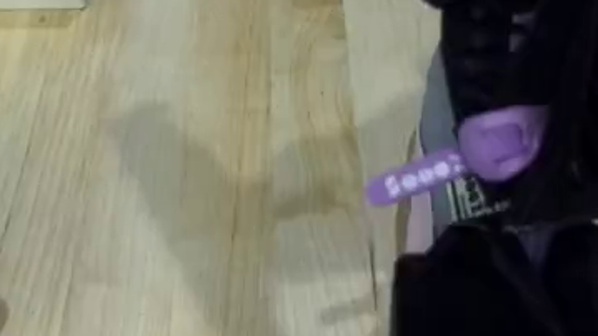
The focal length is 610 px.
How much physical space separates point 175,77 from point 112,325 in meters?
0.143

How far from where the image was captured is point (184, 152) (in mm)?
325

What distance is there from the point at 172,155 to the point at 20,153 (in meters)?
0.075

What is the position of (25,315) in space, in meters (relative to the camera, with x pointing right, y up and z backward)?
(-0.118, -0.065, -0.281)

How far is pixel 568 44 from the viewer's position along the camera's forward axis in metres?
0.132

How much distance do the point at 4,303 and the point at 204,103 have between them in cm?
13.5

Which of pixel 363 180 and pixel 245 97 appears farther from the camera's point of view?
pixel 245 97

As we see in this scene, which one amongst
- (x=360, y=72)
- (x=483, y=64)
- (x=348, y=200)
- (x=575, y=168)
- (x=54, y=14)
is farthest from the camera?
(x=54, y=14)

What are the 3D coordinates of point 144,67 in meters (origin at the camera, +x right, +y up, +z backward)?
(-0.086, 0.056, -0.358)

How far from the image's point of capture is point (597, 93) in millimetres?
123

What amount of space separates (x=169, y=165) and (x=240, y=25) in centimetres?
10.5

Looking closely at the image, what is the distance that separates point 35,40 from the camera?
0.371 meters

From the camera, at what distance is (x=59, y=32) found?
375 millimetres

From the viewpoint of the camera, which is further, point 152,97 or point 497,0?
point 152,97

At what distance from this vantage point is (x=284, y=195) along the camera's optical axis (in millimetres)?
309

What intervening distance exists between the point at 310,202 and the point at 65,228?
0.116m

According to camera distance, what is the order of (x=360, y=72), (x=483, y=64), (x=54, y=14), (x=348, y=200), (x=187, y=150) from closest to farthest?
(x=483, y=64) → (x=348, y=200) → (x=187, y=150) → (x=360, y=72) → (x=54, y=14)

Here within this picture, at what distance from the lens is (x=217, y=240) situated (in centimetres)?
29.7

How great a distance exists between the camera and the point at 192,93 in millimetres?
347

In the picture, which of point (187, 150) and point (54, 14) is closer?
point (187, 150)

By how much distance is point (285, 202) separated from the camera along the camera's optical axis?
1.006 ft

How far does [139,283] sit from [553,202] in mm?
204

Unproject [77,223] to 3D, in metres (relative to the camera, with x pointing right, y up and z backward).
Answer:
(-0.104, -0.027, -0.305)
